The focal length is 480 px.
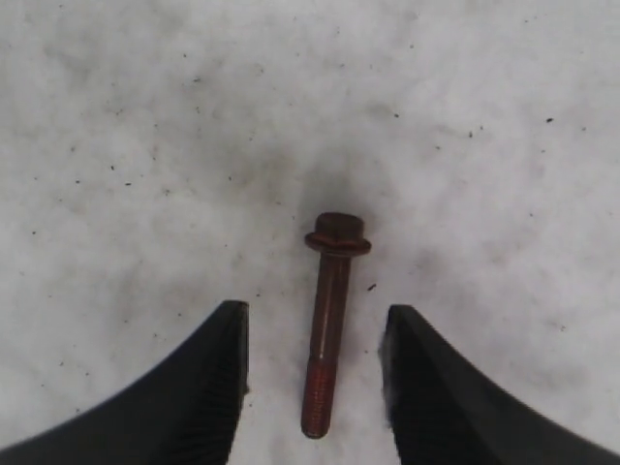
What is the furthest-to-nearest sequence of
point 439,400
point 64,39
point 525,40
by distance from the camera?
point 64,39 → point 525,40 → point 439,400

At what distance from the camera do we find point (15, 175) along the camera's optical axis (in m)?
0.18

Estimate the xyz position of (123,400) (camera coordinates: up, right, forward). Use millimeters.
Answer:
(-29, -29, 74)

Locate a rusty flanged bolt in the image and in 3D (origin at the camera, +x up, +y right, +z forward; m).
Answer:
[327, 328], at (-0.037, 0.005, 0.150)

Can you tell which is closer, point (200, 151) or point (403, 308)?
point (403, 308)

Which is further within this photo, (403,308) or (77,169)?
(77,169)

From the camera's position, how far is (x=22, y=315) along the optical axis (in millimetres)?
185

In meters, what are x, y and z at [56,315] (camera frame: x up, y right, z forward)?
(-0.039, -0.096, 0.182)

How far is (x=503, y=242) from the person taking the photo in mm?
147

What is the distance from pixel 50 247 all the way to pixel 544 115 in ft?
0.57

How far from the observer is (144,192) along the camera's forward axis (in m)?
0.17

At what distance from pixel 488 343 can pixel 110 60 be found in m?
0.16

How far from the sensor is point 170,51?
162 millimetres

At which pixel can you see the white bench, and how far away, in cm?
[146,146], 16.7 cm

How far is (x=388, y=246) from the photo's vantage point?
6.06 inches

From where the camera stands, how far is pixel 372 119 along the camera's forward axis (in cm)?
15.1

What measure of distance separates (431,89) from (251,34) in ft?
0.20

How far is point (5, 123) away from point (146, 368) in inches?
4.10

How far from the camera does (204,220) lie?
166mm
